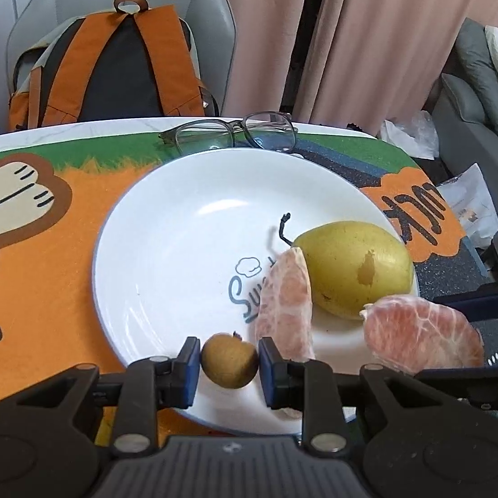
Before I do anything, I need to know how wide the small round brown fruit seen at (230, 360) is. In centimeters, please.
2.7 cm.
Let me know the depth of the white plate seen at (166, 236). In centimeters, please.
22.3 cm.
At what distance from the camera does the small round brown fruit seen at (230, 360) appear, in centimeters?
14.2 cm.
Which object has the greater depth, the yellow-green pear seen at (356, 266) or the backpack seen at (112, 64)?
The backpack.
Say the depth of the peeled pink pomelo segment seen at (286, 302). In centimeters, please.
18.0 cm.
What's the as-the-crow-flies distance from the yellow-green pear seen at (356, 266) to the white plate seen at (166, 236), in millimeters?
124 mm.
